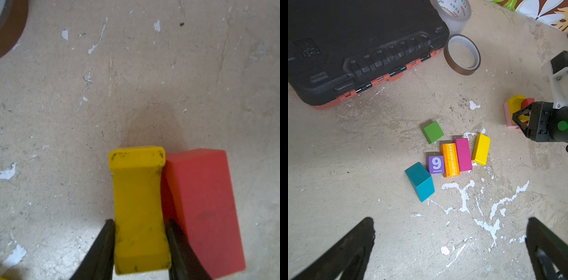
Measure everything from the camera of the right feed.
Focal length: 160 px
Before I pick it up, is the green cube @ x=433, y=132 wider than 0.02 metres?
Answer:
yep
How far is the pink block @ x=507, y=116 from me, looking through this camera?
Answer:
0.392 metres
